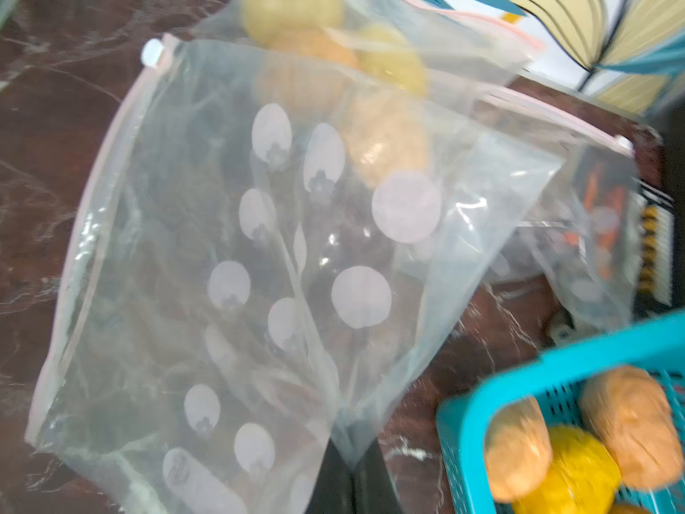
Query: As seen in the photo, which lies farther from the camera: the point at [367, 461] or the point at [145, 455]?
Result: Given the point at [367, 461] and the point at [145, 455], the farther one from the lens is the point at [145, 455].
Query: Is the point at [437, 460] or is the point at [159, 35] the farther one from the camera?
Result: Of the point at [437, 460] and the point at [159, 35], the more distant from the viewpoint is the point at [159, 35].
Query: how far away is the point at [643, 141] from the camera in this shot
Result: The point at [643, 141] sits 36.4 centimeters from the camera.
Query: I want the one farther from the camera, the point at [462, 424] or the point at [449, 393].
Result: Out of the point at [462, 424] and the point at [449, 393], the one further from the camera is the point at [449, 393].
